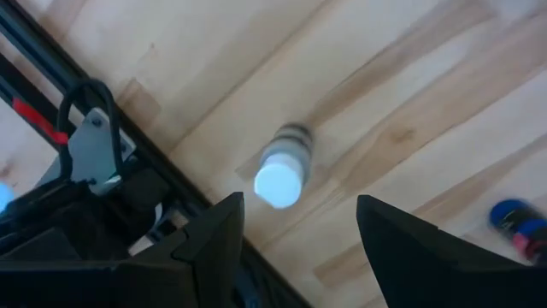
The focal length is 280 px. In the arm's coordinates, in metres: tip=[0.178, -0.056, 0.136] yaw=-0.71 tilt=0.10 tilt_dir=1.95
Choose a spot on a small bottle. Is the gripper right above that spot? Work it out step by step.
Small bottle: pixel (282, 176)
Going straight down, the gripper lands at: (302, 158)
Offset right in the picture ≈ -0.011 m
Offset up in the picture ≈ -0.006 m
Picture right, in the arm's axes = (cos(yaw), sin(yaw)) = (cos(-0.71), sin(-0.71)) = (0.758, -0.652)
Picture up, in the arm's axes = (-sin(yaw), cos(yaw)) = (0.652, 0.758)
Move = offset right × picture right + offset up × picture up = -0.011 × (0.758, -0.652) + (-0.006) × (0.652, 0.758) = (-0.012, 0.003) m
New position = tip + move = (0.178, -0.056) + (-0.012, 0.003) = (0.166, -0.053) m
Distance to move = √((-0.012)² + 0.003²) = 0.012 m
Lined up (within 0.02 m)? 0.012 < 0.02, so yes
